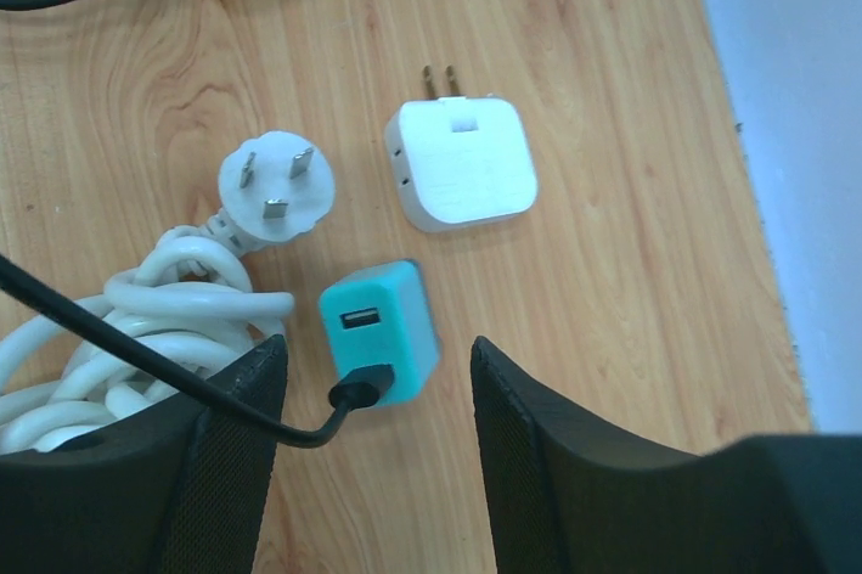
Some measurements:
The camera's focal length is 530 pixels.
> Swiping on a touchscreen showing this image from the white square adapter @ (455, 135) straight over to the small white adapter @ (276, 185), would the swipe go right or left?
Left.
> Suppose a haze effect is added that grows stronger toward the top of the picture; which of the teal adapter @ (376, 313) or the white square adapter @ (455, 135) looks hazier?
The white square adapter.
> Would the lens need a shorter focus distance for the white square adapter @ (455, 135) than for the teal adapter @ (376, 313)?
No.
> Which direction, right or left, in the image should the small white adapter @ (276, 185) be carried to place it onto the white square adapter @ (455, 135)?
Right.
